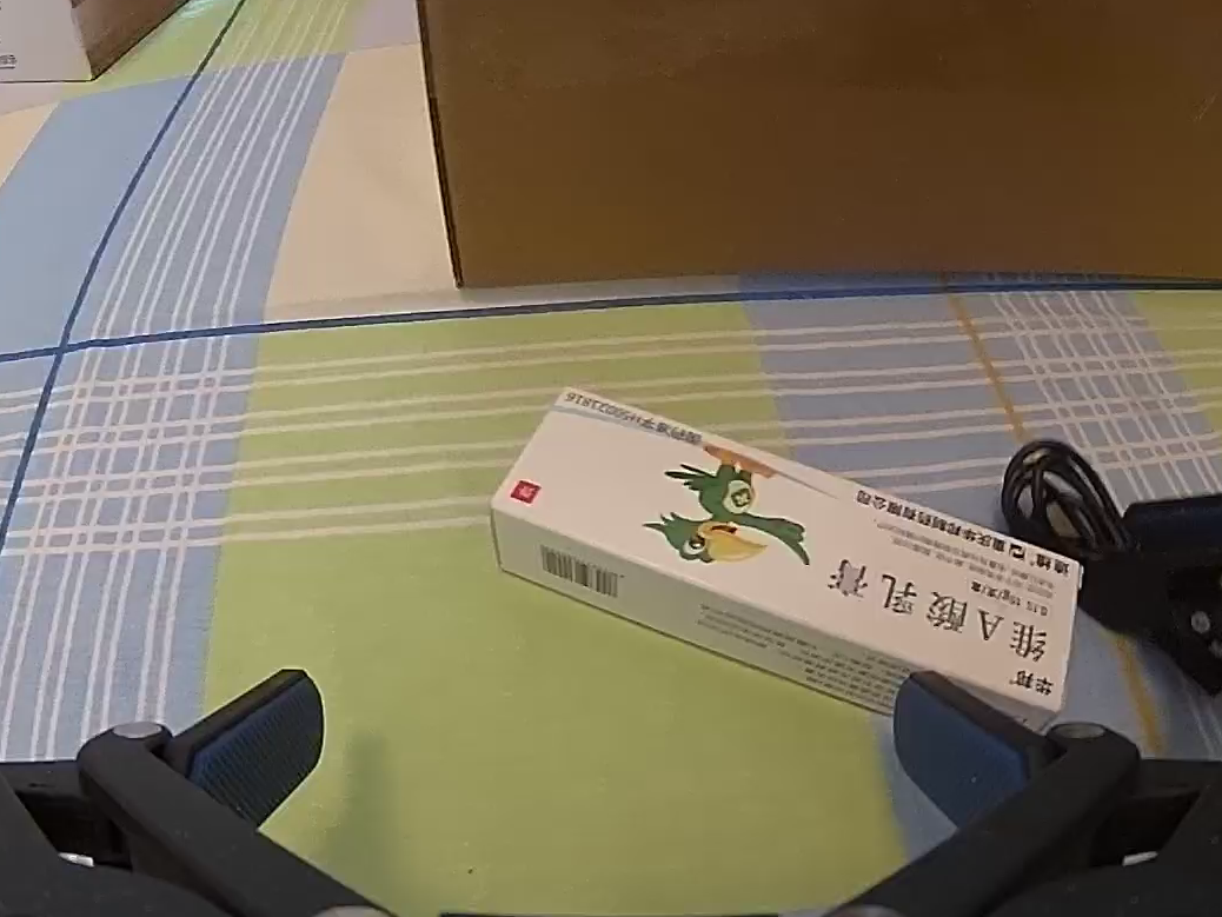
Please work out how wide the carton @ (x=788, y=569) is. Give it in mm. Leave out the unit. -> 44
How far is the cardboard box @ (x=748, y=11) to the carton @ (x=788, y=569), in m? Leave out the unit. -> 0.13
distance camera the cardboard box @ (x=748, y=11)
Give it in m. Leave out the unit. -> 0.18
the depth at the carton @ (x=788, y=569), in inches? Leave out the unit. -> 7
